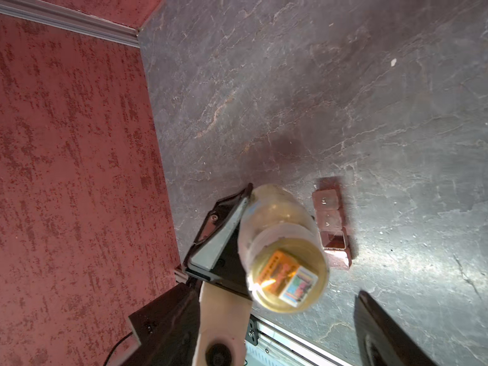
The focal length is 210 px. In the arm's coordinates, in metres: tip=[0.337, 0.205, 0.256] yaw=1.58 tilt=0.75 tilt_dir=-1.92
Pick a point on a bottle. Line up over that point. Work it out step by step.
Bottle: at (281, 251)
Going straight down, the gripper lands at: (279, 299)
Gap right in the picture ~ -0.002 m
Gap up in the picture ~ 0.021 m
Picture right, in the arm's axes = (cos(yaw), sin(yaw)) = (cos(1.58), sin(1.58)) = (-0.009, 1.000)
Picture up, in the arm's axes = (-sin(yaw), cos(yaw)) = (-1.000, -0.009)
Move = gap right * picture right + gap up * picture up = -0.002 * (-0.009, 1.000) + 0.021 * (-1.000, -0.009) = (-0.021, -0.002) m
Goal = tip + move = (0.337, 0.205) + (-0.021, -0.002) = (0.316, 0.203) m
Distance to move = sqrt((-0.021)**2 + (-0.002)**2) = 0.021 m
Lined up before the move (within 0.02 m)? 0.021 >= 0.02, so no
